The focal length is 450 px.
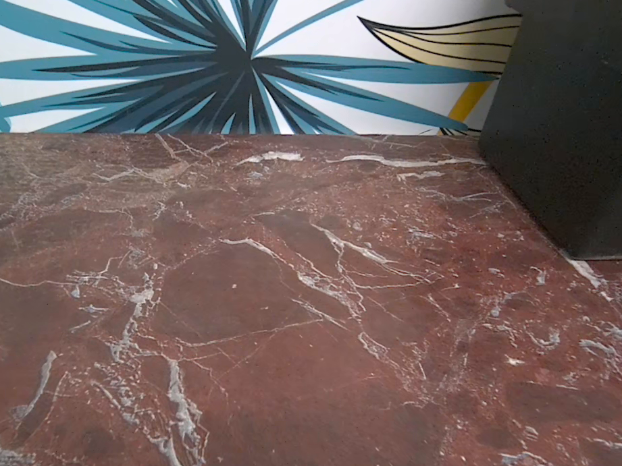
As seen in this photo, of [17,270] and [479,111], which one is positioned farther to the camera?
[479,111]

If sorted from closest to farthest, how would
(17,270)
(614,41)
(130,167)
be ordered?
(17,270) < (614,41) < (130,167)

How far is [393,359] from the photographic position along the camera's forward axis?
0.818ft

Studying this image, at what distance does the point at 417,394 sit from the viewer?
0.773ft

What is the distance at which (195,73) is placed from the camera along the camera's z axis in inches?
16.13

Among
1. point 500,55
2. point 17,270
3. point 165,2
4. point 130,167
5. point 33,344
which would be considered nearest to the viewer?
point 33,344

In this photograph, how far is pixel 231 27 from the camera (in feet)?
1.303

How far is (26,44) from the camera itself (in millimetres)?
363

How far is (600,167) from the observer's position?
0.310 metres

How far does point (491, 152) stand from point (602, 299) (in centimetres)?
14.1

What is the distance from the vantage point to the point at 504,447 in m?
0.223

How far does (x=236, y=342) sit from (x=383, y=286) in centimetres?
10.0

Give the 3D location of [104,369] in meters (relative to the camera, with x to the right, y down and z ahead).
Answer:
(-0.104, 0.065, 0.209)

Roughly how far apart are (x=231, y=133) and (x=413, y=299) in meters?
0.247

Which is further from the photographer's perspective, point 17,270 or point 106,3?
point 106,3

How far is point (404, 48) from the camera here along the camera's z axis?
440 millimetres

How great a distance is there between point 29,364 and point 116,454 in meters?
0.070

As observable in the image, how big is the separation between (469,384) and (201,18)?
0.326 meters

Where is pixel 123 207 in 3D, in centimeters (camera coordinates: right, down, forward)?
(-13.6, -1.8, 31.1)

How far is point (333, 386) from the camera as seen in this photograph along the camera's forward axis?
22.9 cm

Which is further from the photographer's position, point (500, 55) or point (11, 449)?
point (500, 55)

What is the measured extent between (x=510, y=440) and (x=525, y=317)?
0.082m

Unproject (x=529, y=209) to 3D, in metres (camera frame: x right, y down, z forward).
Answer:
(0.145, -0.013, 0.368)
